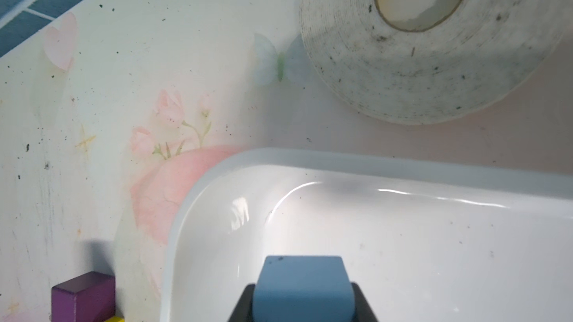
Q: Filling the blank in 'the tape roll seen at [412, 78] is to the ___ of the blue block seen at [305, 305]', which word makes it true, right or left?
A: right
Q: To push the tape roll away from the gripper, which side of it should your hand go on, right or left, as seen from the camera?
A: left
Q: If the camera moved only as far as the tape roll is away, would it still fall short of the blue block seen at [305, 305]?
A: no
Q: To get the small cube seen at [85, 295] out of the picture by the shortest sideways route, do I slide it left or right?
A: left
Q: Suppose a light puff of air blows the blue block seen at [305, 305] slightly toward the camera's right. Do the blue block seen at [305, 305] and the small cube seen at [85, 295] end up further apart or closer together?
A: further apart
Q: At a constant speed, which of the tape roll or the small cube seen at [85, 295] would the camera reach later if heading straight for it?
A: the small cube
